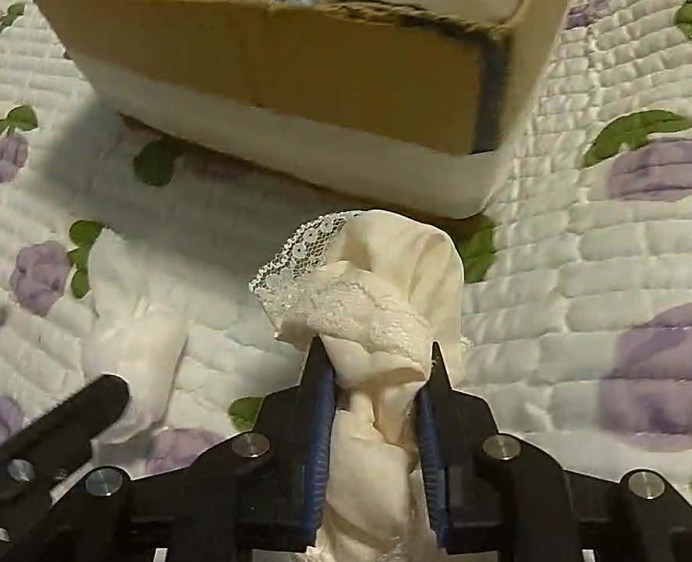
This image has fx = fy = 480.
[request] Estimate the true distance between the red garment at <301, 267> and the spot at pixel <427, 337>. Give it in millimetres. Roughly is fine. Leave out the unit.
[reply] No red garment in view.
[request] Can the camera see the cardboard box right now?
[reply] Yes.
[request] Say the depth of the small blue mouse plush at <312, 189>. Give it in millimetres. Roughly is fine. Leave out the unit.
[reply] No small blue mouse plush in this image.
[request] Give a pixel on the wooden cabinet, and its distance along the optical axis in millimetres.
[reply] Can't see any wooden cabinet.
